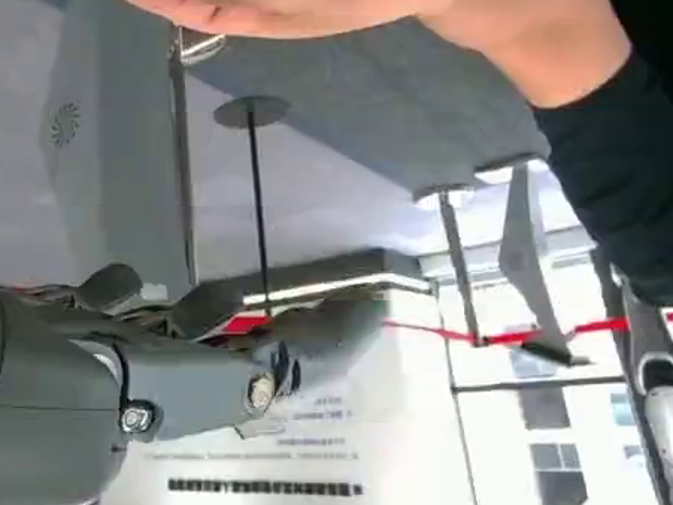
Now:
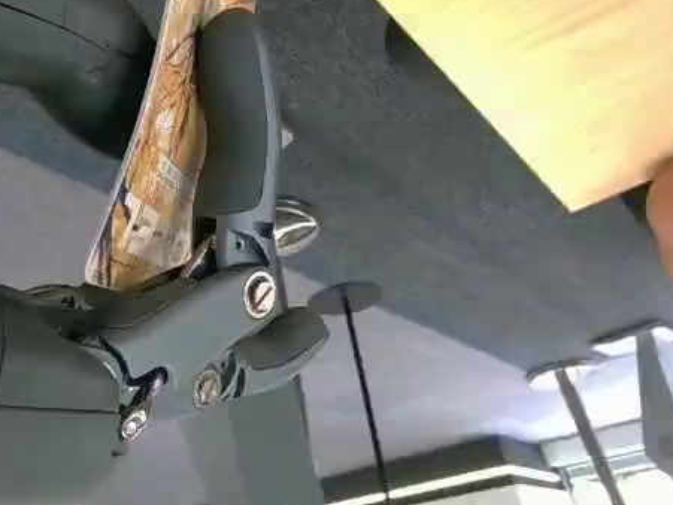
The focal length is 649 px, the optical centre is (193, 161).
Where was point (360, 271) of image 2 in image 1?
[267, 85]
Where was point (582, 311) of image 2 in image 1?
[470, 141]
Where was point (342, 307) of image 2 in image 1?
[246, 120]
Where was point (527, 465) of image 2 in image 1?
[404, 274]
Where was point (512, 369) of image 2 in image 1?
[401, 190]
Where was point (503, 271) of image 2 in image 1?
[403, 96]
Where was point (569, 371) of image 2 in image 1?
[451, 195]
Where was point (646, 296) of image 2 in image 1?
[527, 131]
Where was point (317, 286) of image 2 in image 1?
[223, 97]
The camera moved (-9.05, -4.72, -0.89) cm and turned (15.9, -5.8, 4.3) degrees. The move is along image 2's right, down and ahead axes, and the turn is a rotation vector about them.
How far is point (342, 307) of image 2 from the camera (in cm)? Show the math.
In image 1: (246, 120)
Lens distortion: small
Corrected for the turn = (246, 120) rotated by (-15.9, 5.8, -4.3) degrees = (319, 296)
Parallax in x = 319 - 342 = -23 px
Pixels from centre = 319 - 193 = 126 px
Depth = (focal length * move right - pixels from centre * move ahead) / parallax = (649 * (-9.05) - 126 * (-0.89)) / (-23) = (-5873.45 - (-112.14)) / (-23) = -5761.31 / (-23) = 250.5 cm
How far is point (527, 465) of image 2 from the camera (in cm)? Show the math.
In image 1: (404, 274)
Lens distortion: small
Corrected for the turn = (404, 274) rotated by (-15.9, 5.8, -4.3) degrees = (520, 462)
Parallax in x = 520 - 527 = -7 px, too small to triangulate
Depth by eye ≈ 442.9 cm
